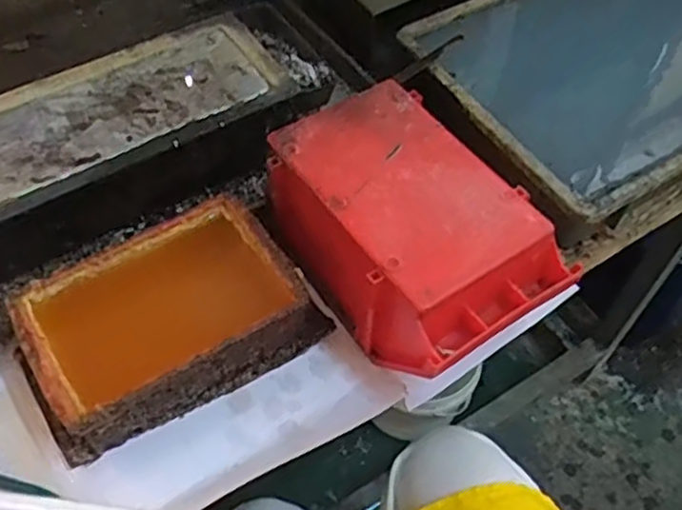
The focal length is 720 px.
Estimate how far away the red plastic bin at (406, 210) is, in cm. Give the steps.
Edge pixels: (328, 106), (488, 338)
Physical span ≈ 23.4 cm
Apparent span = √((488 - 328)² + (338 - 106)²) = 282 px
Depth = focal length × physical span / apparent span = 720 × 23.4 / 282 = 59.7 cm
